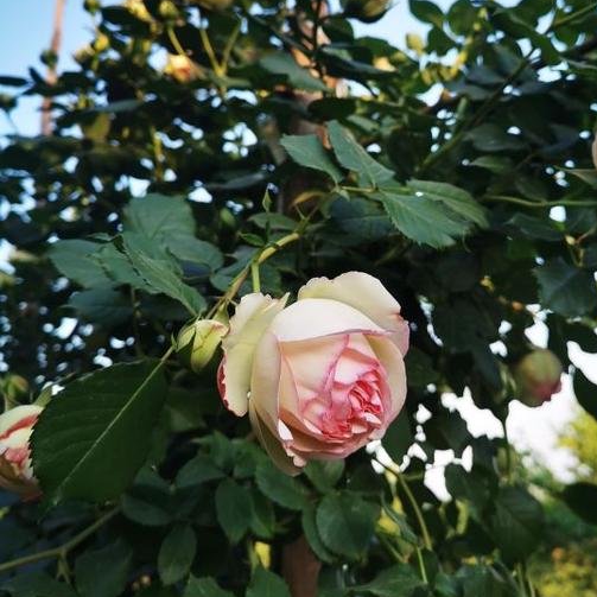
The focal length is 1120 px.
What's the overall length of the green leaf at pixel [97, 432]? Tell me briefly.
Maybe 66 mm.
Does the green leaf at pixel [97, 432] surpass 70 mm in width? Write 1 for yes and 0 for no.
0
Give an estimate of the distance between the green leaf at pixel [97, 432] and the rose petal at pixel [362, 300]. Tell me briefly.
Just about 113 mm.
